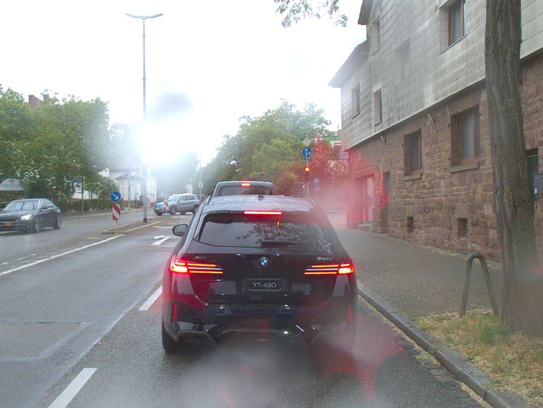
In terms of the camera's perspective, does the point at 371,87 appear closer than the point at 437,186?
No

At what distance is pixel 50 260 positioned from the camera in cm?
1400

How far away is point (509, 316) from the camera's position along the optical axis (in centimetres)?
594

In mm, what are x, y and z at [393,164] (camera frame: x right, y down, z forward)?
(4020, -1234, 20418)

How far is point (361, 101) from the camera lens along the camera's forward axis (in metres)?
23.6

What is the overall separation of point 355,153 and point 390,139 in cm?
532

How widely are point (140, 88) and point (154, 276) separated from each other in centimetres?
2765

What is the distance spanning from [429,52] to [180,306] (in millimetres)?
12670

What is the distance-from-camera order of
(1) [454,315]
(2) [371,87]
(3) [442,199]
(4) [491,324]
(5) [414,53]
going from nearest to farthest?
(4) [491,324] < (1) [454,315] < (3) [442,199] < (5) [414,53] < (2) [371,87]

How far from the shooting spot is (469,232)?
14587 millimetres

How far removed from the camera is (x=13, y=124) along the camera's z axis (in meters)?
54.0

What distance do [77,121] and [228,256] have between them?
55.4 meters

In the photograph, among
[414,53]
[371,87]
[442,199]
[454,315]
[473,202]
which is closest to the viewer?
[454,315]

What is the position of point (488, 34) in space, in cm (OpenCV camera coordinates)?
(213, -159, 608)

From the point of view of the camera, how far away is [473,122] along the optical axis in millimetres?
14533

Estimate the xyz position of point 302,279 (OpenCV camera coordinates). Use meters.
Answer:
(0.26, 0.62, 5.30)

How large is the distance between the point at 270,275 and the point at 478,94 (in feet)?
32.7

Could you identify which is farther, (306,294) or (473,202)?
(473,202)

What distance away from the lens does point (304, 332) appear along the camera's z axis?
17.4 ft

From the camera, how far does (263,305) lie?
5.23 m

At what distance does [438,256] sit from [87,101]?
179 ft

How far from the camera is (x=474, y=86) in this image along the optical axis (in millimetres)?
13791

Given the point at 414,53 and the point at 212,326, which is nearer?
the point at 212,326
